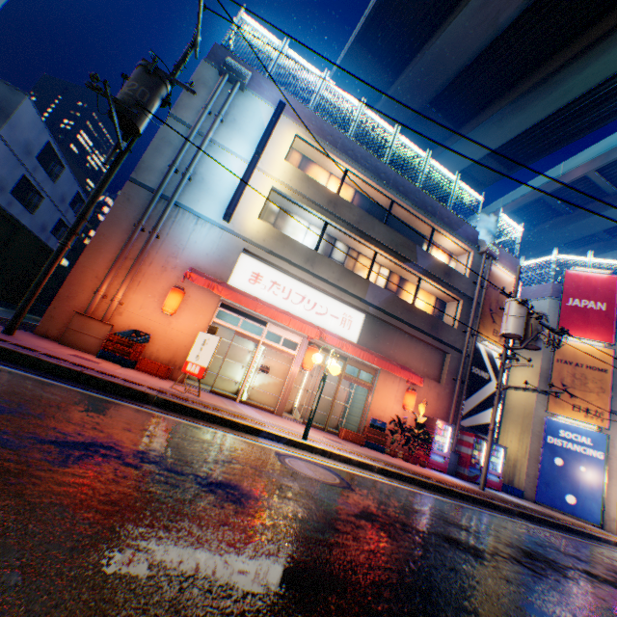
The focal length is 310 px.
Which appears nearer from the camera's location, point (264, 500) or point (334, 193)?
point (264, 500)

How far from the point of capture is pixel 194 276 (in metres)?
10.1

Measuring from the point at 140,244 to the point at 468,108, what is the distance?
2649 centimetres

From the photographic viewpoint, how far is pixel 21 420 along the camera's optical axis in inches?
118

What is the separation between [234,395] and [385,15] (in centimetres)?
2605

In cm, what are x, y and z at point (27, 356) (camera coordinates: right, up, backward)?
(-490, -83, -538)

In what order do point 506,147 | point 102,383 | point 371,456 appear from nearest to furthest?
point 102,383 < point 371,456 < point 506,147

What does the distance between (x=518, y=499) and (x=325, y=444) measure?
1192 cm

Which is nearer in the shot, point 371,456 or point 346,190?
point 371,456

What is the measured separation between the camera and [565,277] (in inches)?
758

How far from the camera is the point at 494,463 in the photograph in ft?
49.1

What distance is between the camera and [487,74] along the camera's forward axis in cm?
2177

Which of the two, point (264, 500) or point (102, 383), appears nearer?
point (264, 500)

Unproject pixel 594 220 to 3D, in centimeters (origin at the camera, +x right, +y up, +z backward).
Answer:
(2454, 757, -2648)

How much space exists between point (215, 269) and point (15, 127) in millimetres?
18262

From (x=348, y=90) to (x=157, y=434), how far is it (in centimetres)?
3062

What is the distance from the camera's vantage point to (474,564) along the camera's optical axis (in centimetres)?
367

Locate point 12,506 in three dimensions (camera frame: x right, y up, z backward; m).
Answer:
(-1.68, -1.12, -1.75)

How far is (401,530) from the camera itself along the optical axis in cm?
393

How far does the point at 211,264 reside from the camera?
11.3 m

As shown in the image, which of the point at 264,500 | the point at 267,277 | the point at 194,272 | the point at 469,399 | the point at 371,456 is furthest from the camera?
the point at 469,399

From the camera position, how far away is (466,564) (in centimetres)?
356

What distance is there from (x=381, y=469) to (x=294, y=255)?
8262mm
